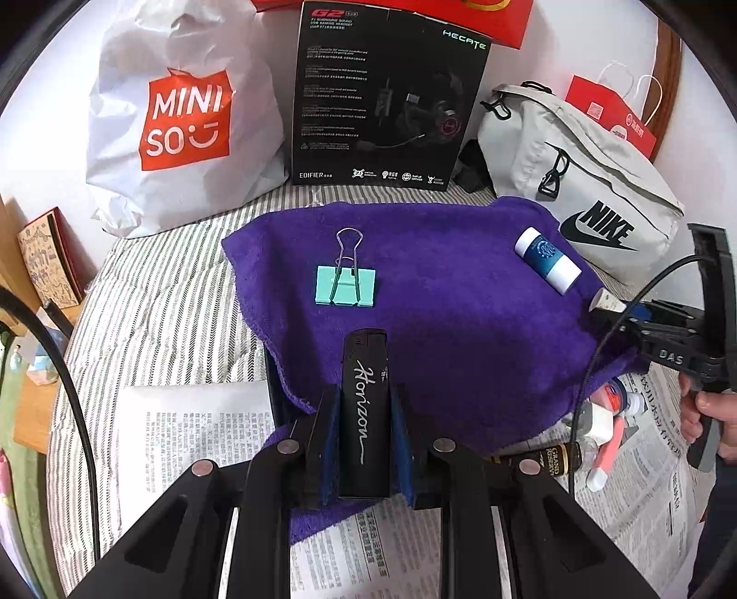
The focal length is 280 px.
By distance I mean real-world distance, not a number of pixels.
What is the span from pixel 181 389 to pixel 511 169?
0.42 m

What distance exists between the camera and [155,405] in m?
0.14

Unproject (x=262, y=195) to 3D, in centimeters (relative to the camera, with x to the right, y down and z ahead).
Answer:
(-11.9, -14.6, 29.3)

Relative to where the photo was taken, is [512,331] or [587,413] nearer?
[587,413]

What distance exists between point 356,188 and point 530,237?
0.21 m

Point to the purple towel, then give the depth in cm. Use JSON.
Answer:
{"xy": [461, 323], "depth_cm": 20.8}

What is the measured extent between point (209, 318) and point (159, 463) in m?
0.11

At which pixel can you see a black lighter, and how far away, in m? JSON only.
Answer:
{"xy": [364, 410], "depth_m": 0.109}

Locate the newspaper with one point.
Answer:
[654, 452]

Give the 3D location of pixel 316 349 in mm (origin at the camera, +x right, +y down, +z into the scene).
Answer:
(-30, 19, 178)

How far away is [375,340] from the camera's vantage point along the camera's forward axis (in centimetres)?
13.1

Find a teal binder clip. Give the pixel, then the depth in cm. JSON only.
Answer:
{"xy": [346, 286], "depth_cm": 19.9}

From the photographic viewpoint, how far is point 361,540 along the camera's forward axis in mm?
117

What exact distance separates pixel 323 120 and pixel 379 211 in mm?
135

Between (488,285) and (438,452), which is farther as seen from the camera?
(488,285)

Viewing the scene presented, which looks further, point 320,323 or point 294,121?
point 294,121

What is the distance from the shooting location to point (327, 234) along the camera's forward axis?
225 mm

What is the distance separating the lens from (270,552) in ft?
0.13

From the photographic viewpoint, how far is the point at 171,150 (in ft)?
0.54

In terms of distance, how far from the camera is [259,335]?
14.1 cm

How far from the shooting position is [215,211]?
0.833 feet
